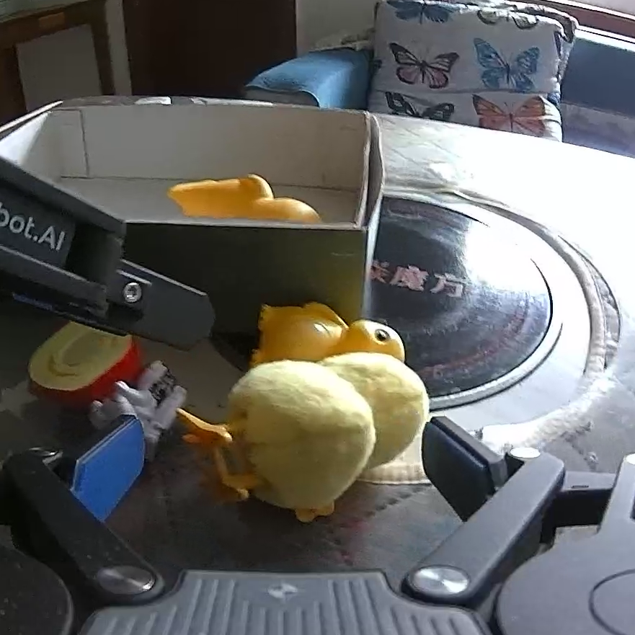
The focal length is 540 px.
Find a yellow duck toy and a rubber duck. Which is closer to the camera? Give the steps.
Yellow duck toy: at (304, 427), depth ~ 16.0 cm
Rubber duck: at (248, 197), depth ~ 31.6 cm
Comparison: 16.0 < 31.6
Closer to the camera: yellow duck toy
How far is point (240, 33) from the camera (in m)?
2.228
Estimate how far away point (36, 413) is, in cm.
24.0
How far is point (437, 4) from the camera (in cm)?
145.1
